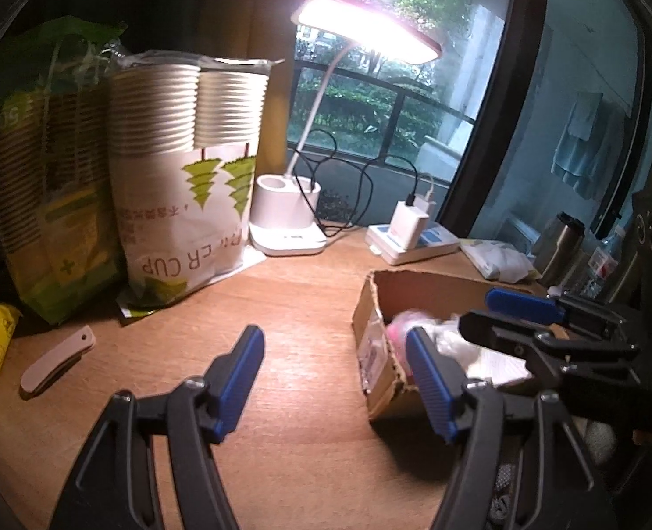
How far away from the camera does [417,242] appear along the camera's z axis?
41.3 cm

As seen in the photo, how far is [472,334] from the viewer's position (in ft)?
0.420

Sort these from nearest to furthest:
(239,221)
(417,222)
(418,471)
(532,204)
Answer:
1. (418,471)
2. (239,221)
3. (417,222)
4. (532,204)

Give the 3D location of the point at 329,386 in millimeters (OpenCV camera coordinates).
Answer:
(3, 102, 210)

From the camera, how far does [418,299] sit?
0.896ft

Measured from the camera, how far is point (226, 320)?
238 millimetres

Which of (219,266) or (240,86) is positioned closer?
(240,86)

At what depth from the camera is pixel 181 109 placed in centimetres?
14.9

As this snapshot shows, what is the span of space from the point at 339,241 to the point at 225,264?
0.618ft

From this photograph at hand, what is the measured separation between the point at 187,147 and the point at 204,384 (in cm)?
17.4

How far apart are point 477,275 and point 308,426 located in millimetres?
399

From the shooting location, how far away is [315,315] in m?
0.274

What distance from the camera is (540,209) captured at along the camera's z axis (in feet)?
5.316

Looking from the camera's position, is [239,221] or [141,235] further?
[239,221]

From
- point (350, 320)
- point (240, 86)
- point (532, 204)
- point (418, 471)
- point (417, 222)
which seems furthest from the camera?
point (532, 204)

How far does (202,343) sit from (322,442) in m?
0.128

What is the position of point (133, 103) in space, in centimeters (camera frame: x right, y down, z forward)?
(-13.0, -10.8, 12.0)

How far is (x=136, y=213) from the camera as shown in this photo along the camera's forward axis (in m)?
0.166

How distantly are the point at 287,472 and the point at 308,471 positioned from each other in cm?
1.5

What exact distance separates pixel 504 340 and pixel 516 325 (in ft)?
0.041

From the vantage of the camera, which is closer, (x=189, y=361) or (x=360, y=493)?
(x=360, y=493)

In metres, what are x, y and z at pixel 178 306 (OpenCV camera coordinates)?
(-0.144, 0.040, 0.231)

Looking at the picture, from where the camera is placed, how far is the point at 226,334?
0.225 meters
